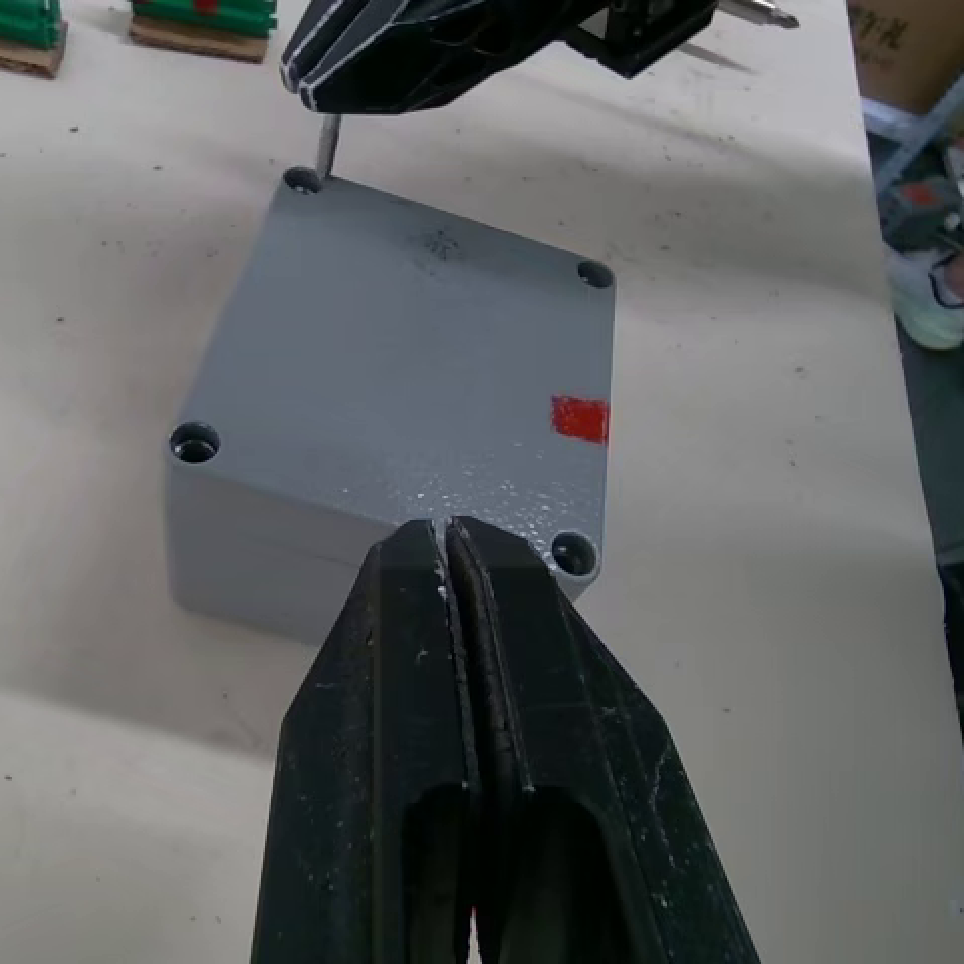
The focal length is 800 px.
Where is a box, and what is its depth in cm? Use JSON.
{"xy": [248, 563], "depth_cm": 14.0}
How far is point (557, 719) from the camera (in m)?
0.062
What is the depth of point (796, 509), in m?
0.212
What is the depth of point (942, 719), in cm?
18.9
